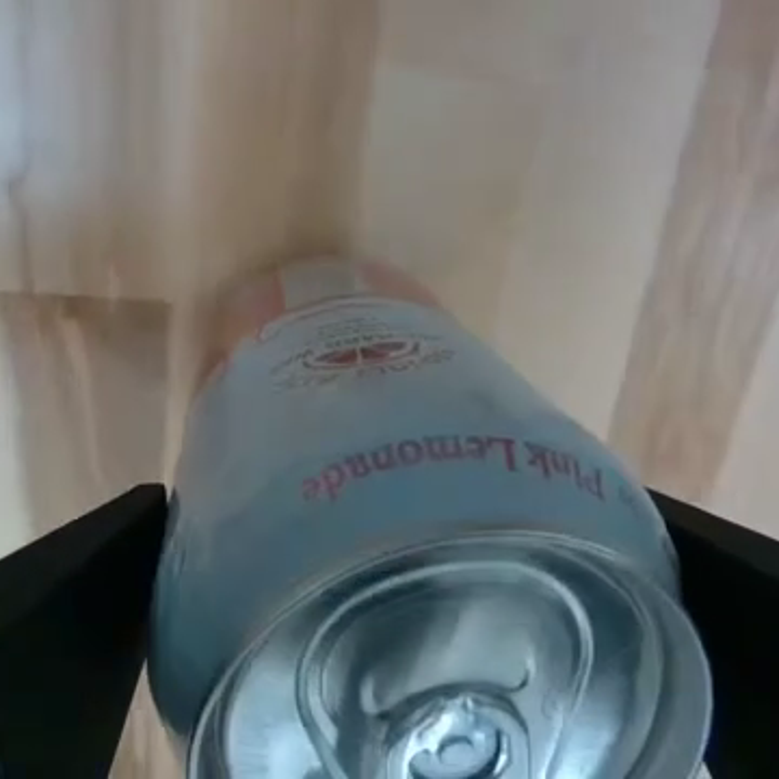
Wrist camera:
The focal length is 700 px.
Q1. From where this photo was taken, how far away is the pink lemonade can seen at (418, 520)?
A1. 0.069 meters

